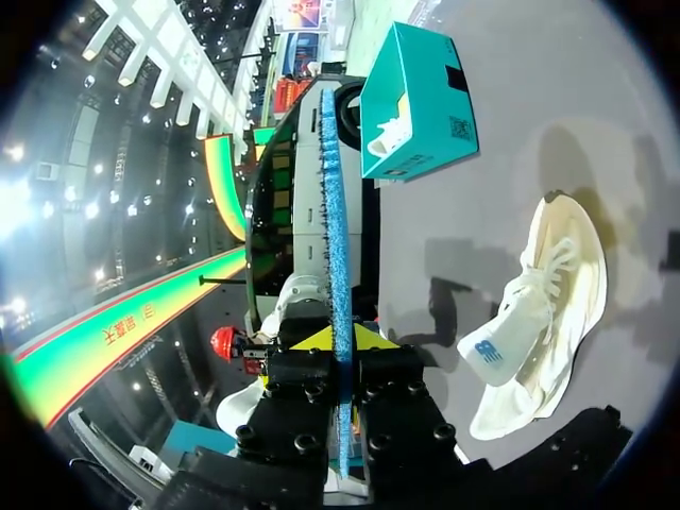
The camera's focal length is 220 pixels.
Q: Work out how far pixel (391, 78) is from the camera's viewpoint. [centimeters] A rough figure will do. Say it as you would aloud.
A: fifty-one centimetres
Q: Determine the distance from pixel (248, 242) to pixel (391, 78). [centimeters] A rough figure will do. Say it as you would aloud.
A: two hundred forty-four centimetres
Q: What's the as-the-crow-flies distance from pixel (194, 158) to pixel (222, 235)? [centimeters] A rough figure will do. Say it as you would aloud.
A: two hundred fifty centimetres
